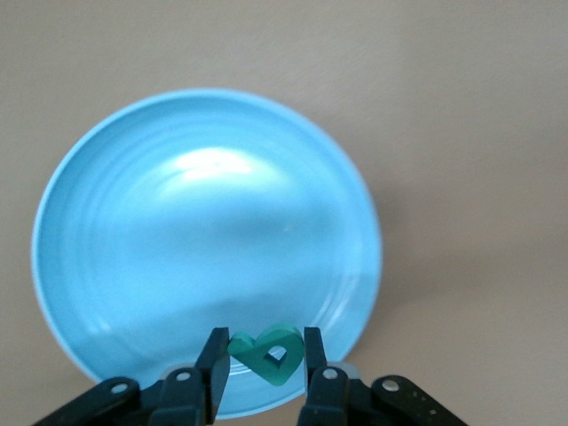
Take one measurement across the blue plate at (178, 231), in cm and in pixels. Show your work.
Physical size ≈ 19.4 cm
Edge pixels: (32, 256), (375, 211)
Size in pixels = √((375 - 32)² + (256 - 211)²) = 346 px
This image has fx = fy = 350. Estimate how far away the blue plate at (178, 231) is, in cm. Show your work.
Depth = focal length · physical size / size in pixels = 350 · 19.4 / 346 = 19.6 cm
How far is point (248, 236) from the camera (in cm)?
21.9
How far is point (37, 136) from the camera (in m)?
0.204
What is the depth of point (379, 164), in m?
0.224
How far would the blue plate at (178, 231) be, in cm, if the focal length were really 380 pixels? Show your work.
Depth = focal length · physical size / size in pixels = 380 · 19.4 / 346 = 21.3 cm
